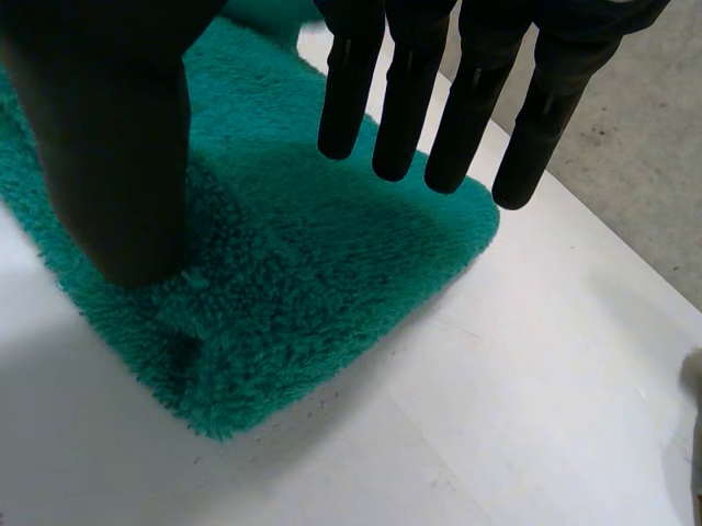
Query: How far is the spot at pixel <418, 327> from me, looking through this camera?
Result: Approx. 8.4 inches.
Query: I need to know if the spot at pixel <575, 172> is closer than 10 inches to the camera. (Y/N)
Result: N.
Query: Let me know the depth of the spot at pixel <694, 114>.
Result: Approx. 19.5 inches.
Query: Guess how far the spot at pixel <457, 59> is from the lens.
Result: Approx. 24.9 inches.
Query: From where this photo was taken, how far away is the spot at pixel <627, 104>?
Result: Approx. 20.9 inches.
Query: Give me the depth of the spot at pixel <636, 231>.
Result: Approx. 21.9 inches.
